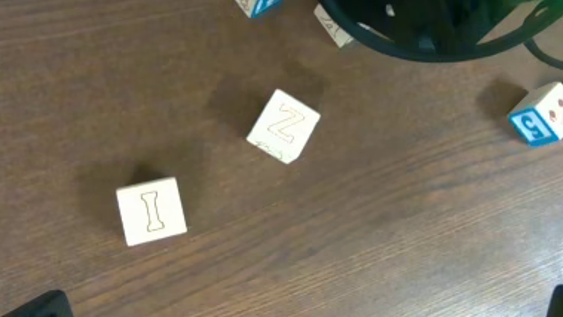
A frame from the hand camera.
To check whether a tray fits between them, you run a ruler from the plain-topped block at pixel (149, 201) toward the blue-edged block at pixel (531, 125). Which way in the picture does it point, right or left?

right

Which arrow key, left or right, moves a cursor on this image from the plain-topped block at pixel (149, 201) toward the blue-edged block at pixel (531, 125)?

right

